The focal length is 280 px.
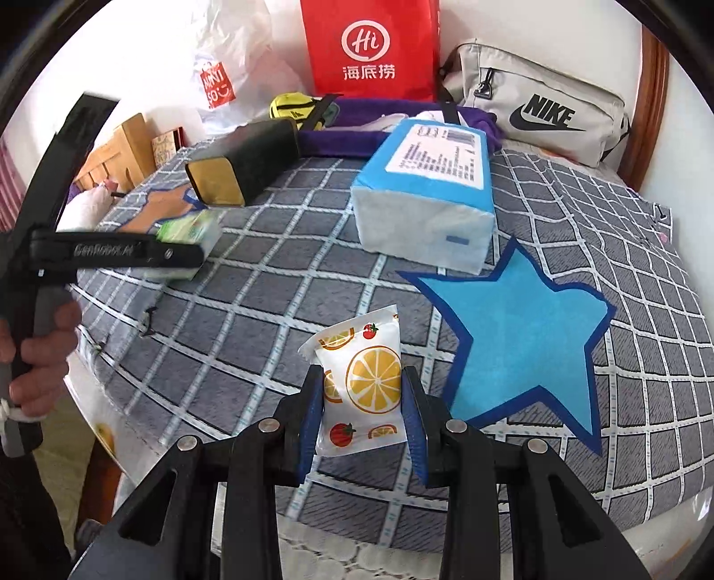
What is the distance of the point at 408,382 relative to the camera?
101 mm

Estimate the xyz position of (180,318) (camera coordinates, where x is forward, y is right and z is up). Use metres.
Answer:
(0.173, -0.137, -0.011)

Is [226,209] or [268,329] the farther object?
[226,209]

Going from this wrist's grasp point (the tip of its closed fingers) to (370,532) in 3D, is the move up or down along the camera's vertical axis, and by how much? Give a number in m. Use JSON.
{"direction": "down", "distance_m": 0.066}

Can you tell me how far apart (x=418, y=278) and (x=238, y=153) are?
208 millimetres

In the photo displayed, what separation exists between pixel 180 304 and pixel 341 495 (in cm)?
17.8

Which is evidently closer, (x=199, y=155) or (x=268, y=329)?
(x=268, y=329)

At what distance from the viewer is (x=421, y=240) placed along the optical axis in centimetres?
17.3

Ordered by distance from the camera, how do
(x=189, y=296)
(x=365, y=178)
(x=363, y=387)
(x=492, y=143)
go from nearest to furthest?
(x=363, y=387) → (x=365, y=178) → (x=189, y=296) → (x=492, y=143)

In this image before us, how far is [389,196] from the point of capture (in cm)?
15.5

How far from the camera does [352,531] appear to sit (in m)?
0.093

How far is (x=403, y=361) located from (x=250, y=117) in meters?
0.535

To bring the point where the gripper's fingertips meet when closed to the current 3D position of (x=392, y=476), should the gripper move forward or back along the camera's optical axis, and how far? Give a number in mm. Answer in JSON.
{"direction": "back", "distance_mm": 21}

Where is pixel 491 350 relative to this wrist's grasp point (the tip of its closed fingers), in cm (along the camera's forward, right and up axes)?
(1.3, 7.1, 1.0)

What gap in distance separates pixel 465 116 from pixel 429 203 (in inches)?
13.52

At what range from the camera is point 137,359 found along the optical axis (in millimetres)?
151

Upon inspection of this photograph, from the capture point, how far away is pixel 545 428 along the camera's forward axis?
0.358ft

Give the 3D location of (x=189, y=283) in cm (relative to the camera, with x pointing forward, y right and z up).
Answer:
(19.3, -14.2, 1.6)

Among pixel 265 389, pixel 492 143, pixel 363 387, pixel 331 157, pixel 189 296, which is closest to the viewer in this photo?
pixel 363 387

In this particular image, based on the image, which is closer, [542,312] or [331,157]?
[542,312]

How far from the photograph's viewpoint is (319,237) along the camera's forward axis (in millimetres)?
213

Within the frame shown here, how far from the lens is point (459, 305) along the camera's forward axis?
0.162 meters

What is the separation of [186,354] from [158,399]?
0.038 m

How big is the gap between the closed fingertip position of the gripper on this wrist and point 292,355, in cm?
4.8

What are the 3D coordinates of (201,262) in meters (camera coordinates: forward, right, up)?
(0.179, -0.121, 0.031)

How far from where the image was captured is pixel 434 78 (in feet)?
1.143

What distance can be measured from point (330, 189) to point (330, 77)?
335 mm
